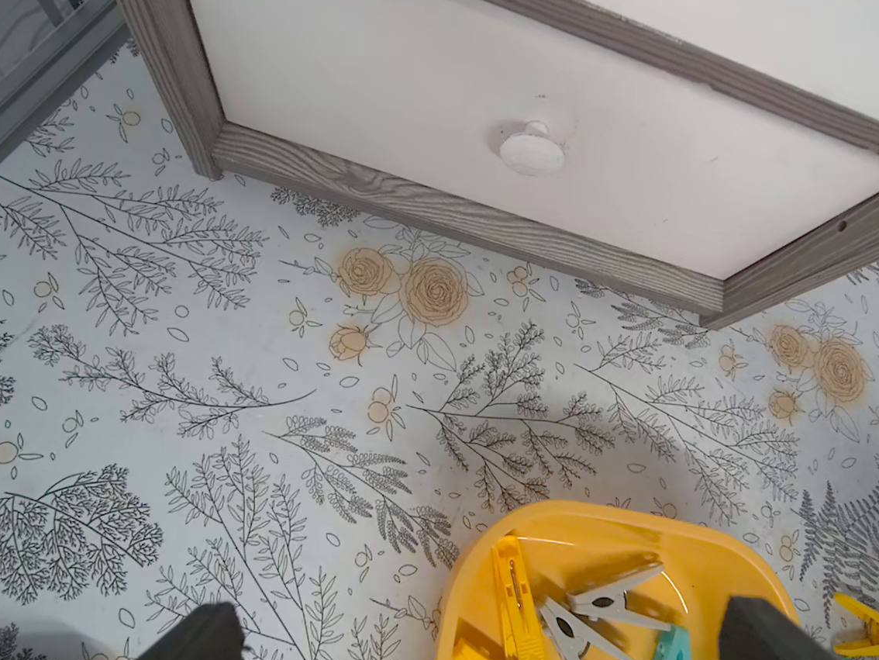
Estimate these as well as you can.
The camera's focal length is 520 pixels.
Operator: how much do i slide the jaws over and up or down so they're lined up on the grey clothespin at (569, 630)
Answer in cm.
Robot: 4.8 cm right and 15.7 cm down
Operator: I'd like the distance from the camera to the grey clothespin at (569, 630). Answer in cm.
Robot: around 26.2 cm
